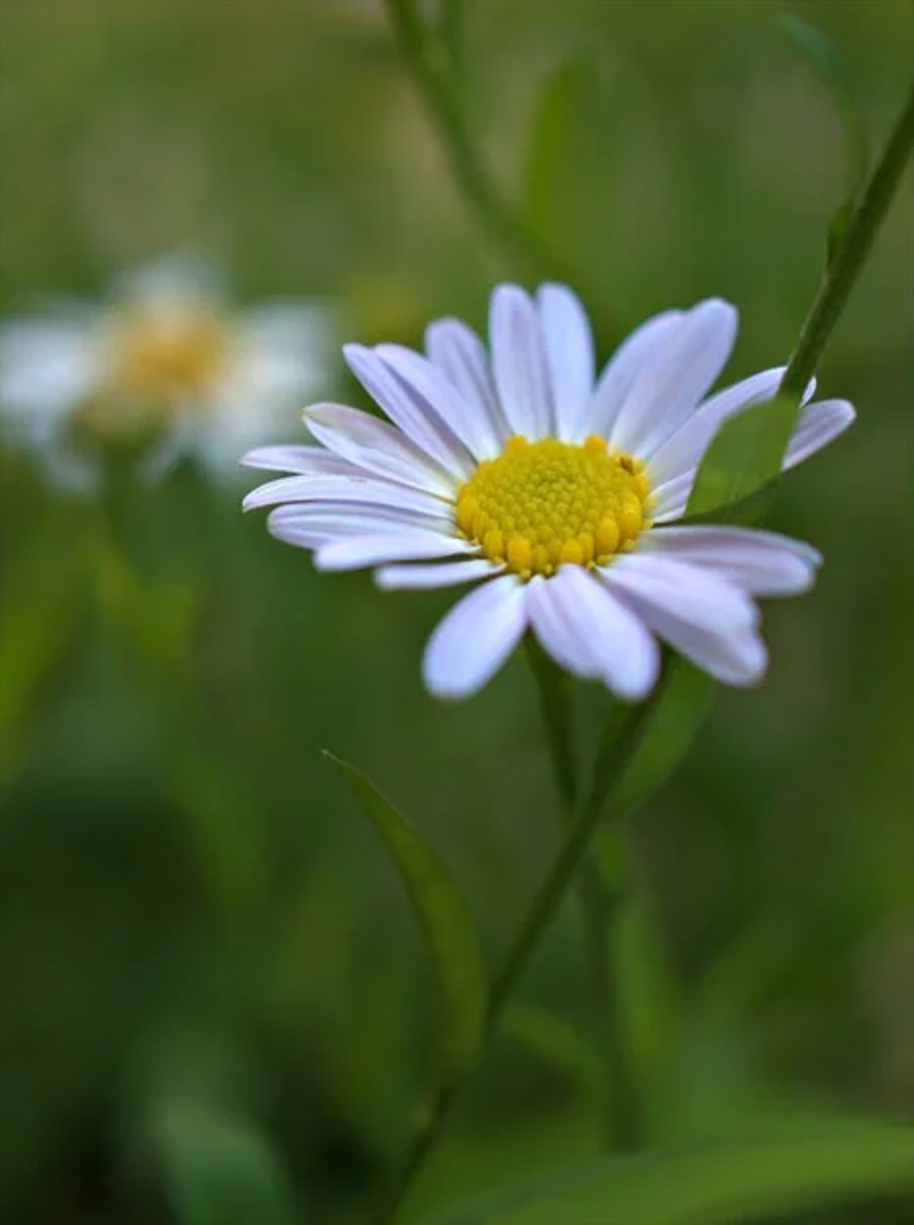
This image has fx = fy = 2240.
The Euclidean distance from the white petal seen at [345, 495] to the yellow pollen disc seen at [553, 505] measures 11 mm.
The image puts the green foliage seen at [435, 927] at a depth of 113 mm.
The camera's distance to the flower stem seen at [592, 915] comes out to 126 mm.
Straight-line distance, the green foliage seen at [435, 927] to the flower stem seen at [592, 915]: 15 mm.
